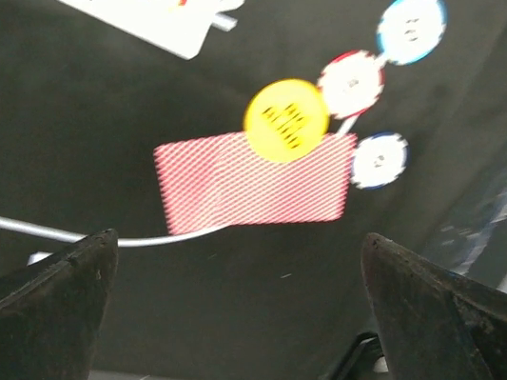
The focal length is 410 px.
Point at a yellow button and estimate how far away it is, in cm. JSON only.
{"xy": [286, 120], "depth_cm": 25.3}
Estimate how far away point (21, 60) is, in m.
0.212
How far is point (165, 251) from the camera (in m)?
0.278
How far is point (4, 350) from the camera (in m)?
0.080
